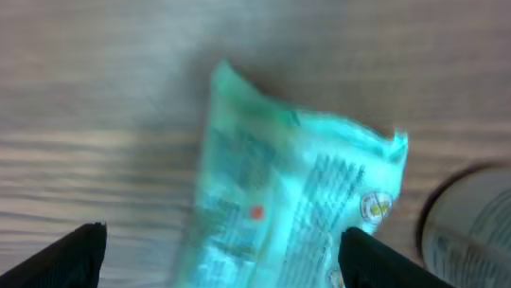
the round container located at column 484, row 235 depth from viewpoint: 11 centimetres
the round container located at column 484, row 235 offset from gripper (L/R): 10 centimetres right
